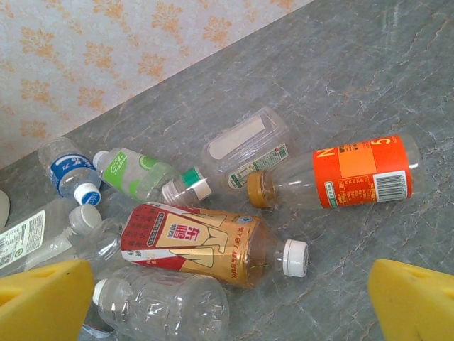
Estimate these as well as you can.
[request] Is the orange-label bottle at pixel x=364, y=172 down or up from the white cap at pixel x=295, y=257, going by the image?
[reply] Up
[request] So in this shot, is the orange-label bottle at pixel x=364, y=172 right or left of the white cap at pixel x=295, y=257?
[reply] Right
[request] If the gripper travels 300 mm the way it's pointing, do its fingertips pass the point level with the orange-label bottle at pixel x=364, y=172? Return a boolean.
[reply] True
